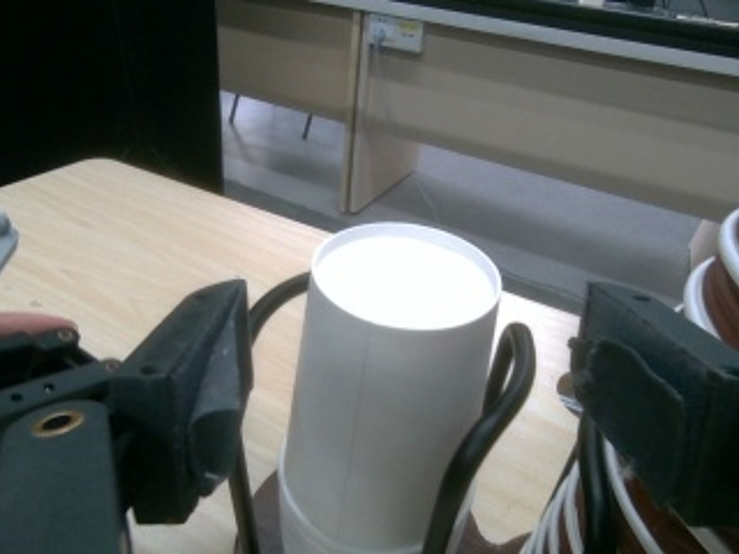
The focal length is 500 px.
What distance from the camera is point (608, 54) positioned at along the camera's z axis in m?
1.237

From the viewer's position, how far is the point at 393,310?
13.3cm

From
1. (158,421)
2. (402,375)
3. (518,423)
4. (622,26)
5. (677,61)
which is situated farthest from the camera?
(677,61)

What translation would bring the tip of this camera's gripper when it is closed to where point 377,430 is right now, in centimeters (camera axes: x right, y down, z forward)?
(-0.6, 3.4, 2.6)

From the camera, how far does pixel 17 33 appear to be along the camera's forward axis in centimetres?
104.5

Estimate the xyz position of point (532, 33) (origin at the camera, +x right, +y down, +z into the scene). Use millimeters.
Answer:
(410, -614, 1262)

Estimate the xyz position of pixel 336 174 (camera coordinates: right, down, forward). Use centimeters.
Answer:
(-14.2, -43.3, 211.9)

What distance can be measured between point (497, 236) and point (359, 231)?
68.35 inches

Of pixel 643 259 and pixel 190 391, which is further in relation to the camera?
pixel 643 259

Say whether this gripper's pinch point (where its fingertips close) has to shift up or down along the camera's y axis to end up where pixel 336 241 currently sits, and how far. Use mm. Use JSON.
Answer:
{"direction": "up", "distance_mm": 20}

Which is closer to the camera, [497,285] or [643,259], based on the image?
[497,285]

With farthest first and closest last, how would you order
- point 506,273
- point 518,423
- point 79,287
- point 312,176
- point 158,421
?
point 312,176
point 506,273
point 79,287
point 518,423
point 158,421

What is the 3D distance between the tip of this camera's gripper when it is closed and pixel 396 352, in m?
0.017

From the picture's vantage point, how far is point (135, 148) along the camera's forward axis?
4.377ft

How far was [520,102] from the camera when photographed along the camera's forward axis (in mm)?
1400

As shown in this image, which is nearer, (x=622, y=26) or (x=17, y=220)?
(x=17, y=220)

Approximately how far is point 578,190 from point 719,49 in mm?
1544

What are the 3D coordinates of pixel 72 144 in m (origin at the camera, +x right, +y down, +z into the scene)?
(-0.730, -0.327, 1.221)

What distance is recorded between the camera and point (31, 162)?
3.802 feet

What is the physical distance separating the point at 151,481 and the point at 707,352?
7.9 cm

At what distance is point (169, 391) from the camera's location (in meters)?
0.064

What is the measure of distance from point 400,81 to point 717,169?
893 mm

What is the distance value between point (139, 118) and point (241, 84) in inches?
22.35

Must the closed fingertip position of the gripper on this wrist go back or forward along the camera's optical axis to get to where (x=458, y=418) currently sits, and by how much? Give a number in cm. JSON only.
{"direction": "forward", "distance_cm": 3.1}

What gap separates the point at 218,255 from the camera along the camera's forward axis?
40.8cm

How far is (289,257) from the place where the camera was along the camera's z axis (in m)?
0.415

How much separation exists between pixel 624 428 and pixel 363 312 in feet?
0.220
